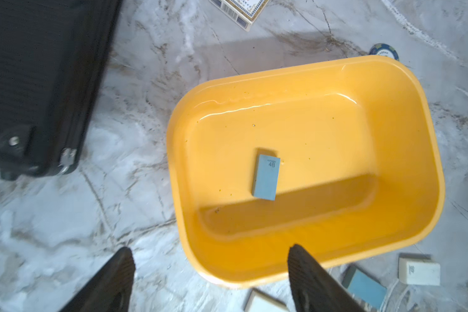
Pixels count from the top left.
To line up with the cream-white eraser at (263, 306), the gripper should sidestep right.
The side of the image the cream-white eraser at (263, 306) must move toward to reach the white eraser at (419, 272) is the right.
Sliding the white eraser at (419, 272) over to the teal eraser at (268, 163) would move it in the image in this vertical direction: up.
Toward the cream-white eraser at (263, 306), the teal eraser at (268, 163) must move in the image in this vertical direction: down.
